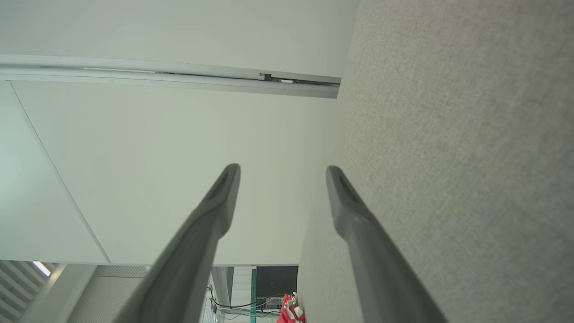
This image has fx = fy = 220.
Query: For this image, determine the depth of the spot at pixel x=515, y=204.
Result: 10.1cm
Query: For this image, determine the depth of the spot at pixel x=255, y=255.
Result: 117.7cm
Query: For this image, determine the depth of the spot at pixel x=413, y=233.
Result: 16.8cm
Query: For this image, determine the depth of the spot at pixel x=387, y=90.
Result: 21.0cm
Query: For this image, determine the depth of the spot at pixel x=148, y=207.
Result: 91.6cm
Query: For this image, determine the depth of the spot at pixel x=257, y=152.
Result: 79.3cm
